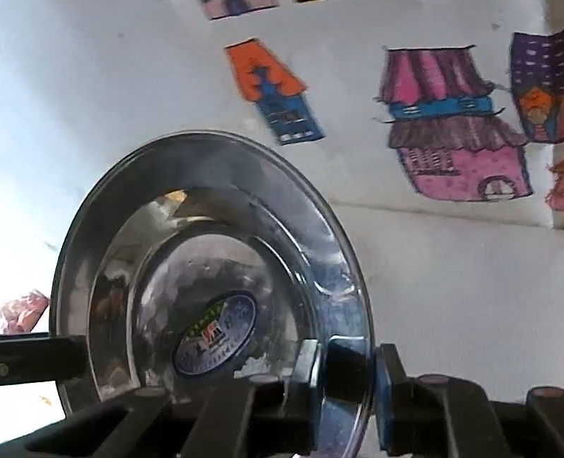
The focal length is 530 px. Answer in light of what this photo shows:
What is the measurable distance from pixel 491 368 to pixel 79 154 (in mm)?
412

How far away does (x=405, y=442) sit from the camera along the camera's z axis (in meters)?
0.09

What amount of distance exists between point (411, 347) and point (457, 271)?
5.1 centimetres

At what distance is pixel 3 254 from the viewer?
114.8cm

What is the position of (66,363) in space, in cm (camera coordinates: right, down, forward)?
(-8.7, 5.2, 19.2)

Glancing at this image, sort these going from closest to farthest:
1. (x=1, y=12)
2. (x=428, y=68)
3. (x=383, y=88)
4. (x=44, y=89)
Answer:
1. (x=428, y=68)
2. (x=383, y=88)
3. (x=1, y=12)
4. (x=44, y=89)

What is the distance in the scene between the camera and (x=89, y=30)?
31.1 cm

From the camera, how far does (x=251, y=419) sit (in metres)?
0.08

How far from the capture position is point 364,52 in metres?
0.23

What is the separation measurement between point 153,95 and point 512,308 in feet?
0.86

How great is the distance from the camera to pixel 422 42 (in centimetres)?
21.3

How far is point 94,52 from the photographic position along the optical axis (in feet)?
1.08

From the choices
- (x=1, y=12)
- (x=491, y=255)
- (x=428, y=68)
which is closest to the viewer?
(x=428, y=68)

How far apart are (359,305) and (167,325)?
87 mm

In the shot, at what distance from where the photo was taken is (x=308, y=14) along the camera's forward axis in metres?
0.23

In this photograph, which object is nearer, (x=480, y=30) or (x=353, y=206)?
(x=480, y=30)

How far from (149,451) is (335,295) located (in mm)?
91

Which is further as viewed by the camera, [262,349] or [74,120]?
[74,120]

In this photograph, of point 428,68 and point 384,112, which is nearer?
point 428,68

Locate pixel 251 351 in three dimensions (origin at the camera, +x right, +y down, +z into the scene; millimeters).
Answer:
(-11, 43, 182)

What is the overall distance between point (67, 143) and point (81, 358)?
1.077 ft

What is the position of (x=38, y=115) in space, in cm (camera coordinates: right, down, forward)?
(-23.2, -10.5, 45.1)

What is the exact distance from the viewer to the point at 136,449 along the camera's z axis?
0.235ft
